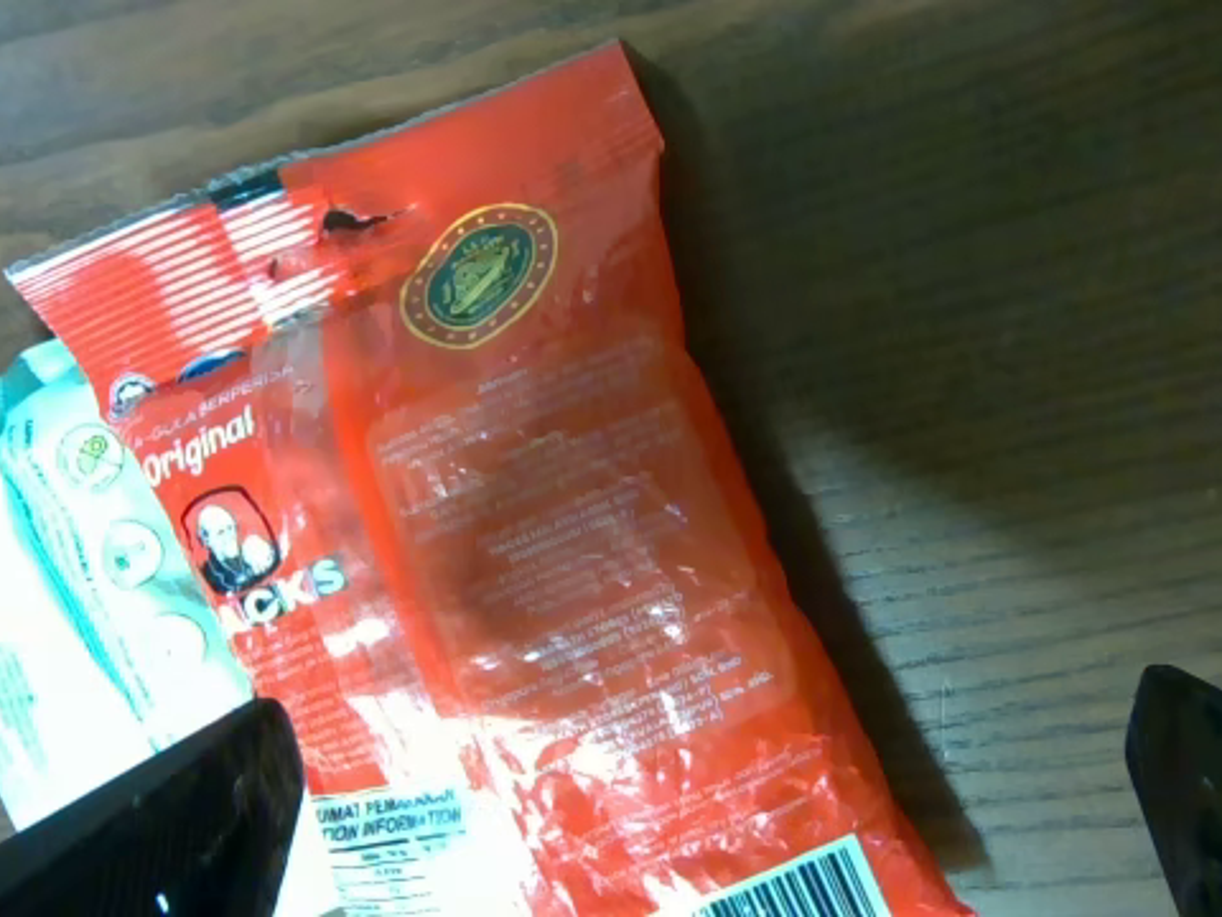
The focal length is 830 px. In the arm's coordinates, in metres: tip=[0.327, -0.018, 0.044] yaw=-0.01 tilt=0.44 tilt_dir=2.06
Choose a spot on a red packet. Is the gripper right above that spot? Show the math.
Red packet: pixel (497, 533)
Where the gripper would land: (732, 685)
Error right in the image ≈ -0.036 m
Error up in the image ≈ 0.022 m
Image right, in the arm's axes = (cos(yaw), sin(yaw)) = (cos(-0.01), sin(-0.01)) = (1.000, -0.010)
Image up, in the arm's axes = (-sin(yaw), cos(yaw)) = (0.010, 1.000)
Move = error right * image right + error up * image up = -0.036 * (1.000, -0.010) + 0.022 * (0.010, 1.000) = (-0.036, 0.022) m
New position = tip + move = (0.327, -0.018) + (-0.036, 0.022) = (0.291, 0.004) m
Distance to move = sqrt((-0.036)^2 + 0.022^2) = 0.042 m
Lined up (within 0.02 m)? 0.042 >= 0.02, so no
